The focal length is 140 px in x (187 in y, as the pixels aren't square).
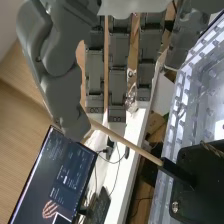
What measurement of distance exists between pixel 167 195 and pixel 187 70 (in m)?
0.190

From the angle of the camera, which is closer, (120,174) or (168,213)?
(168,213)

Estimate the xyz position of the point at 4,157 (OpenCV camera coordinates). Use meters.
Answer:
(-1.791, 0.571, 2.234)

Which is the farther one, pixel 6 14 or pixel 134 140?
pixel 6 14

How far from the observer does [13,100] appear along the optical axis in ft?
7.975

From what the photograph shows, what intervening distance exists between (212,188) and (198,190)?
0.054 ft

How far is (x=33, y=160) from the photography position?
2347 mm

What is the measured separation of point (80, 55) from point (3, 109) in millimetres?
1651

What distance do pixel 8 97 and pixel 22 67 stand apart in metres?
0.486

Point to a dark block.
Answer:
[200,185]

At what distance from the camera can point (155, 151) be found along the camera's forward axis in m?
0.892

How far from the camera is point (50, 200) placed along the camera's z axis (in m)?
0.765

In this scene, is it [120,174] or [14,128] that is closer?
[120,174]

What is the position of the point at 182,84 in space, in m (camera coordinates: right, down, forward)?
(0.142, -0.042, 0.281)

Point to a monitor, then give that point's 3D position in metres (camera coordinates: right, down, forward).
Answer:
(55,175), at (-0.337, 0.281, 0.793)

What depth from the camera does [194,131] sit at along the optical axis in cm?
20.5

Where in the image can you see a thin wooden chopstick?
(127,143)

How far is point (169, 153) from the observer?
23.9cm

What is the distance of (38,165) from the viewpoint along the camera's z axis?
0.797m

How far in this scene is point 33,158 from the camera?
92.64 inches
